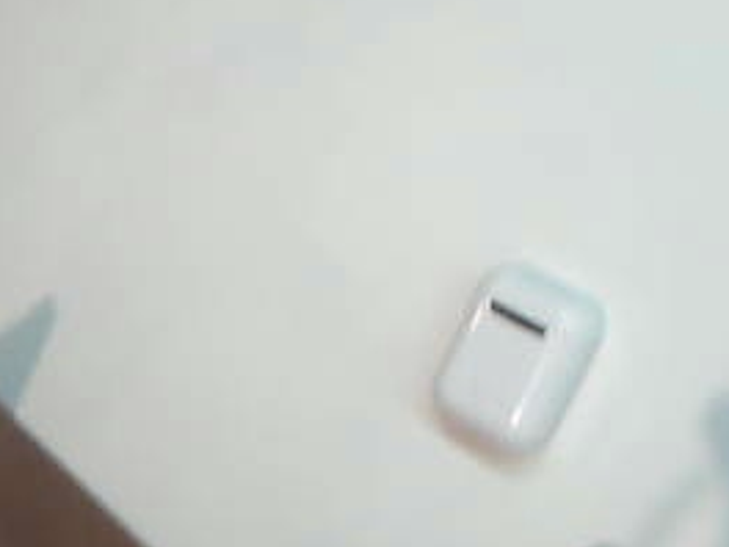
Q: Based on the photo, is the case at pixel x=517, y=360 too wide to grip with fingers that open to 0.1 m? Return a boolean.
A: false
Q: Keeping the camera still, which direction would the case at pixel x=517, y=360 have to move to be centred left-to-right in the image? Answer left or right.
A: left
